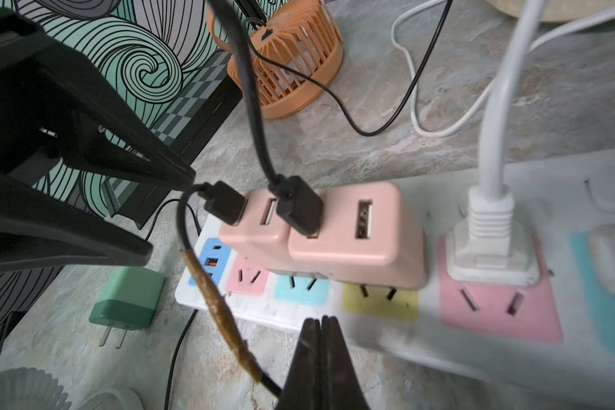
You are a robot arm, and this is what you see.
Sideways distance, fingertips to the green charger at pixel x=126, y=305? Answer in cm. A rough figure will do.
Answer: Roughly 17 cm to the left.
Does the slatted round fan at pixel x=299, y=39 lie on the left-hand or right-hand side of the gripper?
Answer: Left, judging by the image.
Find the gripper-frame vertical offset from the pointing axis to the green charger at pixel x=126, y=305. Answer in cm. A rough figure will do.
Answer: Shift 10 cm down.
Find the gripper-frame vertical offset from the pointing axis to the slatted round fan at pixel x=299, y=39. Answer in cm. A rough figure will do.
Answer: The gripper should go 10 cm up.
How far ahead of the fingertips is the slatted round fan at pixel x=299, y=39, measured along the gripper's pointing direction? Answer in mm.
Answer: I'd say 243 mm.
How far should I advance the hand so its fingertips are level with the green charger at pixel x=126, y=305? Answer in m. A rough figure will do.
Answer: About 0.09 m.
